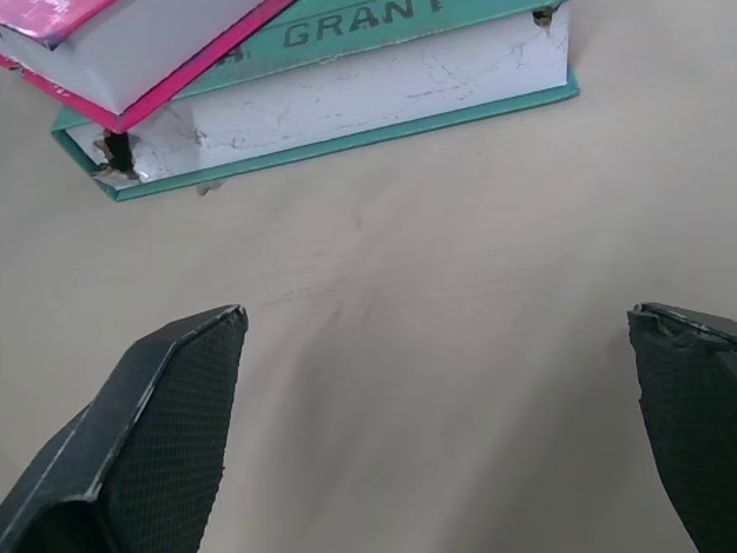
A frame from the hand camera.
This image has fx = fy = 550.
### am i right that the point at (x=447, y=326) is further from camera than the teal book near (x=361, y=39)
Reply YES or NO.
NO

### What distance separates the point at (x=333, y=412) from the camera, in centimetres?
Around 12.4 cm.

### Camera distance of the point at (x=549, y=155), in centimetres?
Close to 15.3 cm.

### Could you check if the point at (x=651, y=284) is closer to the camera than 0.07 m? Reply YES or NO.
NO

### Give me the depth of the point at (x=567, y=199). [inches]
5.6 in from the camera.

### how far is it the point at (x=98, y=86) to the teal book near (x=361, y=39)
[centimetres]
Around 7.2 cm.

